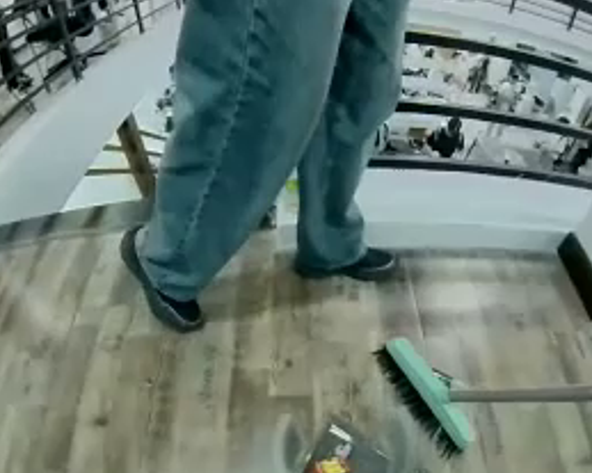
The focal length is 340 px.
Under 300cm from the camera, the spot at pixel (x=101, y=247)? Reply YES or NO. YES
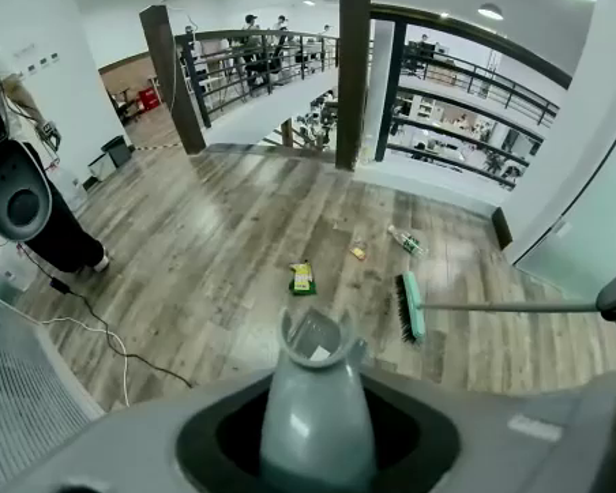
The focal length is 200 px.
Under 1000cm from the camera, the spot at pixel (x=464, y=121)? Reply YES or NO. YES
